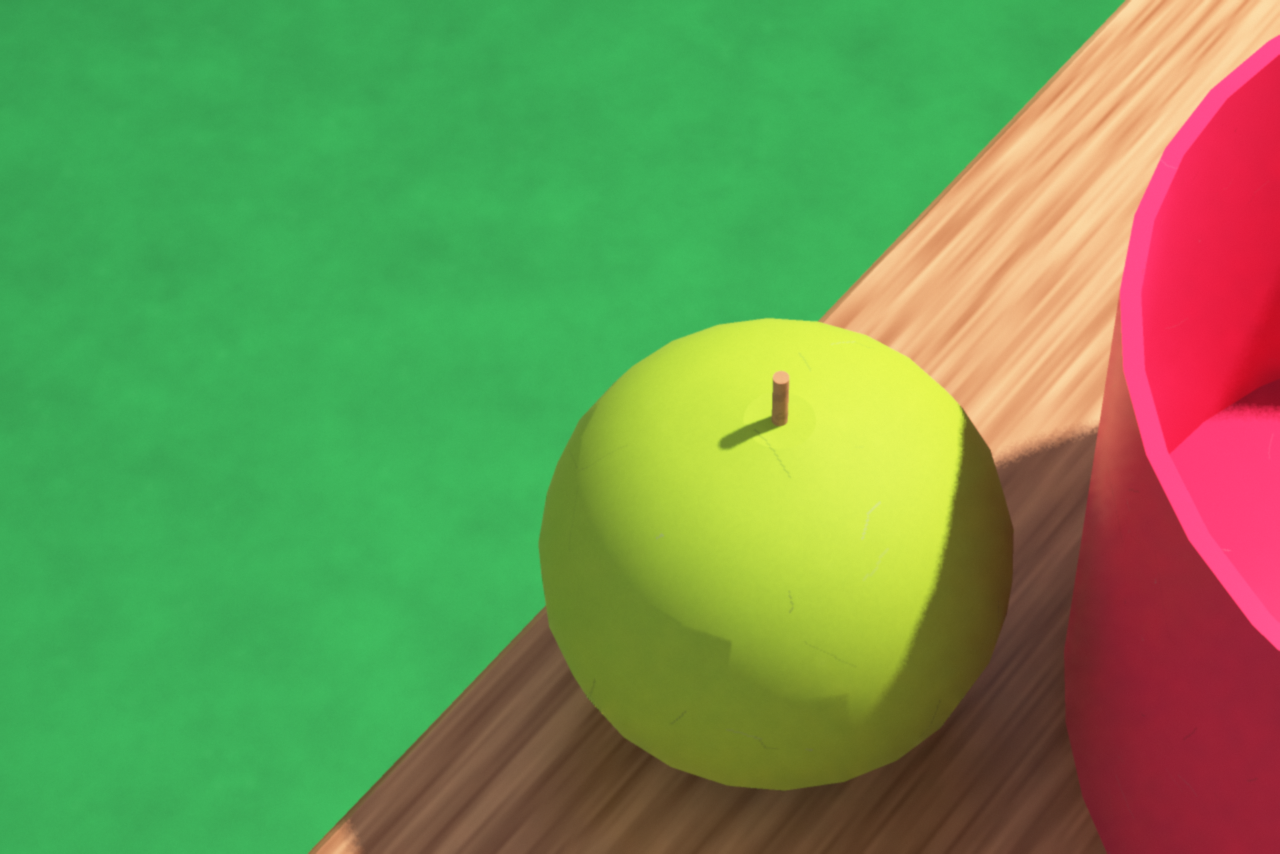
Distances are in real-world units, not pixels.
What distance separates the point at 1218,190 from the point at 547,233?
106.3cm

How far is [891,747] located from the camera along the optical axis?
38.4cm

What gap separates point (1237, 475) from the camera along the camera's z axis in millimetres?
447

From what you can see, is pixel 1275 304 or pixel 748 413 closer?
pixel 748 413

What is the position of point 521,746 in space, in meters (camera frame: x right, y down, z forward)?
(-0.020, 0.054, 0.421)

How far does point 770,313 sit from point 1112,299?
92.8 cm

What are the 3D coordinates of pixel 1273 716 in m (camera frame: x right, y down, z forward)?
(0.083, 0.038, 0.327)

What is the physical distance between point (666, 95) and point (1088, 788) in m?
1.138

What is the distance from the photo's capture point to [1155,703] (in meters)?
0.360

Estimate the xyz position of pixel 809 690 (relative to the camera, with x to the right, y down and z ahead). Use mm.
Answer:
(25, 39, 368)

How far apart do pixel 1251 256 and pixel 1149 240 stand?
0.069m

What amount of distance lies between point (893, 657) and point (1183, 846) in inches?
2.05

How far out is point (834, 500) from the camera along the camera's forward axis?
36.7 cm

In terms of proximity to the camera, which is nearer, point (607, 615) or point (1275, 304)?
point (607, 615)

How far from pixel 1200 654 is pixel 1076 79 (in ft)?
0.672

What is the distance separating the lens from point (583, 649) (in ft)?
1.258

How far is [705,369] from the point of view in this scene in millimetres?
383

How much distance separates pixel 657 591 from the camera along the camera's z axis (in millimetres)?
369

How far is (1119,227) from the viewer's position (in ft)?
1.607

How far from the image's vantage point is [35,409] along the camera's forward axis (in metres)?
1.375
